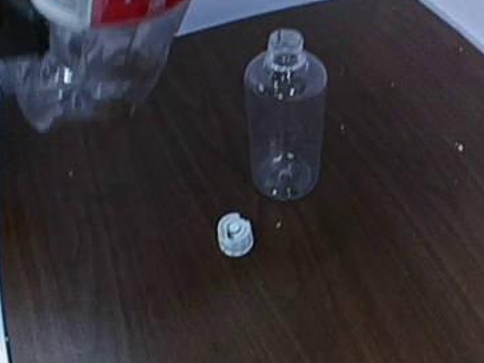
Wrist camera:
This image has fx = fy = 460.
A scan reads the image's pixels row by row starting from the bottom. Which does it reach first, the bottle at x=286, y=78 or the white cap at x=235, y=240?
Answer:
the white cap
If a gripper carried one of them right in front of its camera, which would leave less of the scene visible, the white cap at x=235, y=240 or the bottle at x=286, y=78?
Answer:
the bottle
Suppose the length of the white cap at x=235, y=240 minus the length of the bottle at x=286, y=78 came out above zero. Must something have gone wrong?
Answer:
yes
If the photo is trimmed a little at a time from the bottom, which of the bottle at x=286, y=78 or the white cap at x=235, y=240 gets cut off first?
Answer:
the white cap
